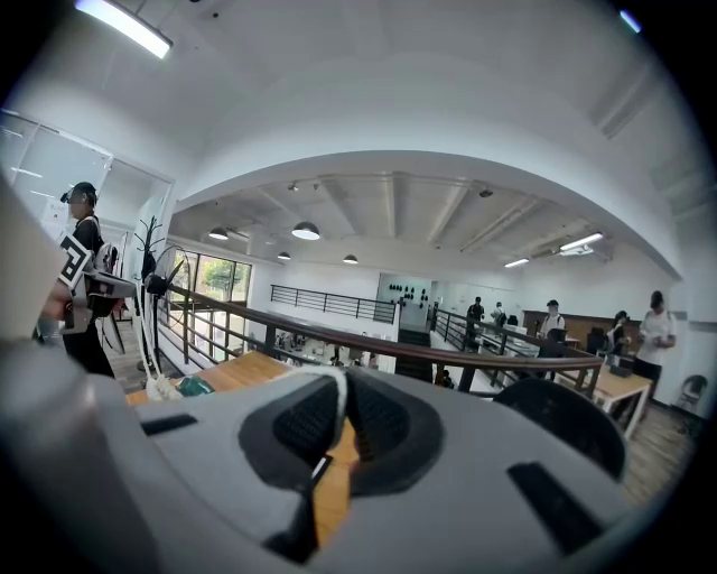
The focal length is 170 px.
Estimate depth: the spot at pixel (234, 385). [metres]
0.60
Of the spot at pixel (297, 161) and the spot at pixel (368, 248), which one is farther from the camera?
spot at pixel (368, 248)
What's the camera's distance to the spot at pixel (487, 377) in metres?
2.16
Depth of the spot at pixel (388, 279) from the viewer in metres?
6.71
